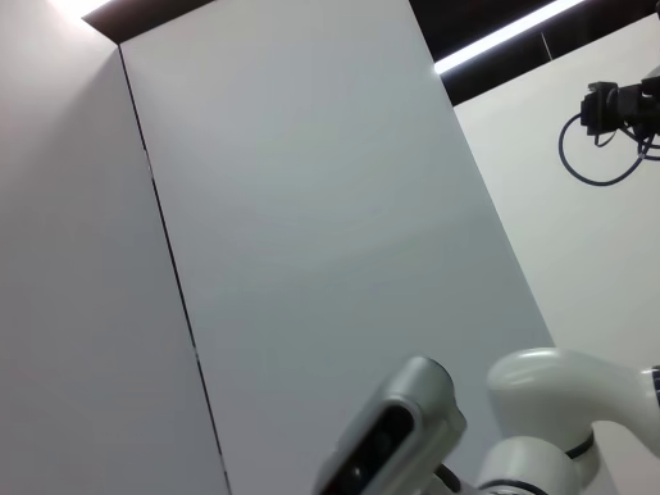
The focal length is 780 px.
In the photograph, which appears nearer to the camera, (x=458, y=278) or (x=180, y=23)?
(x=458, y=278)

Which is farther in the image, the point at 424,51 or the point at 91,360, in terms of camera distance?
the point at 424,51

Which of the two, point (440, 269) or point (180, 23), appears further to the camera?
point (180, 23)

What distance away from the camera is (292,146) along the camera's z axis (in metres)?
1.016

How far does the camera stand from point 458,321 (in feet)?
2.911

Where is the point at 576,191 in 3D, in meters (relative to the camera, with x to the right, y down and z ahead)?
(0.877, -0.198, 2.807)

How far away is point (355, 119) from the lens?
100.1 cm

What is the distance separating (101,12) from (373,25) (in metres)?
2.867

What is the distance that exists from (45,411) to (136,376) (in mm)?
155

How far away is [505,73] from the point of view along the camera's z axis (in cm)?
453.9

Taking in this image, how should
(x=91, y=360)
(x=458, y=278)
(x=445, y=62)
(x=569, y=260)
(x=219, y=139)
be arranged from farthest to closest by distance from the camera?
(x=445, y=62), (x=569, y=260), (x=219, y=139), (x=458, y=278), (x=91, y=360)

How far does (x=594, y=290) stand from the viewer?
2.646m

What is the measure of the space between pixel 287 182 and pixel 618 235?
6.490 ft

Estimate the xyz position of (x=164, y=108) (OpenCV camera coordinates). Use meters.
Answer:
(-0.230, -0.194, 1.098)

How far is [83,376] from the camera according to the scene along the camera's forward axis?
0.761 meters

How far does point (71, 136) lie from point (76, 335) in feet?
0.898

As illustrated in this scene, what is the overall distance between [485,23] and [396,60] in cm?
363.0

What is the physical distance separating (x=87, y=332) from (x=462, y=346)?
40.5 centimetres

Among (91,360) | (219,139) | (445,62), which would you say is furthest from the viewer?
(445,62)

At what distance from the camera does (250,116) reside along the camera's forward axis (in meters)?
1.049

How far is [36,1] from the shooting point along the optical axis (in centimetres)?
99.6

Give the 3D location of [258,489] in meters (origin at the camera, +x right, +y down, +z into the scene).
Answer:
(-0.083, 0.280, 0.898)

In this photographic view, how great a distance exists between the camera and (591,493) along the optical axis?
79.8 cm
